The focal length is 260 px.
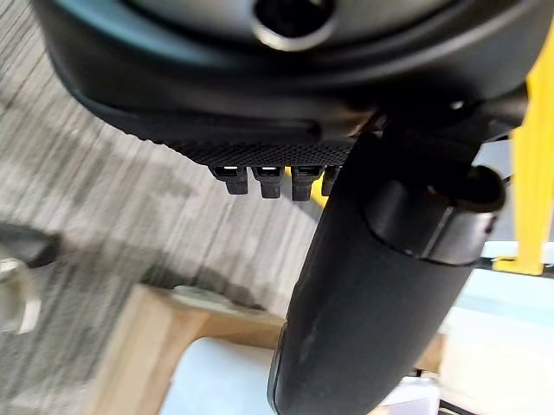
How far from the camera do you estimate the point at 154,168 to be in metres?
0.553

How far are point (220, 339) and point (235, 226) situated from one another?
323 mm

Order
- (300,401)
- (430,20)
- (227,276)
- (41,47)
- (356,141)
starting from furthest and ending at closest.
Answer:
(227,276) → (41,47) → (300,401) → (356,141) → (430,20)

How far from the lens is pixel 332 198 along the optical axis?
0.073 metres

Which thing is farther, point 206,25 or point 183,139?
point 183,139

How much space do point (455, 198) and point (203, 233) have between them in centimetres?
64.2

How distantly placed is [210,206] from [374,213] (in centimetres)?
63.1

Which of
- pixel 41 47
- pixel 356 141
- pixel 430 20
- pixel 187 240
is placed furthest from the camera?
pixel 187 240

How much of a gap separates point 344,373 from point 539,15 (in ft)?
0.313

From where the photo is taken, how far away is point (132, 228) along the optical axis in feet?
1.739

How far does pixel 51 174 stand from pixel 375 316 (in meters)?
0.566

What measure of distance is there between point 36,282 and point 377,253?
579 millimetres

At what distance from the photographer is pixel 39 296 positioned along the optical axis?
436 millimetres

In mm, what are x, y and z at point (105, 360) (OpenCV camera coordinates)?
(-343, 259, 492)

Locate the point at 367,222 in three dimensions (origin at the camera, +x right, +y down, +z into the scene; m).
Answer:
(0.019, 0.000, 0.063)

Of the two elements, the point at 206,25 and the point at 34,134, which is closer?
the point at 206,25

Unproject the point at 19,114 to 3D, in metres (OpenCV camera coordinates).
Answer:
(-0.421, -0.168, 0.401)

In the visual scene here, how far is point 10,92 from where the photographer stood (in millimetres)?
391

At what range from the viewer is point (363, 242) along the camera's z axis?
0.214 ft

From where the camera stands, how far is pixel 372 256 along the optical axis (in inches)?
2.58

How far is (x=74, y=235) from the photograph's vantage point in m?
0.466

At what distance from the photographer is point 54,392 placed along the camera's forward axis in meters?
0.454

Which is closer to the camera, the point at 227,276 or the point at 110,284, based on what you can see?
the point at 110,284
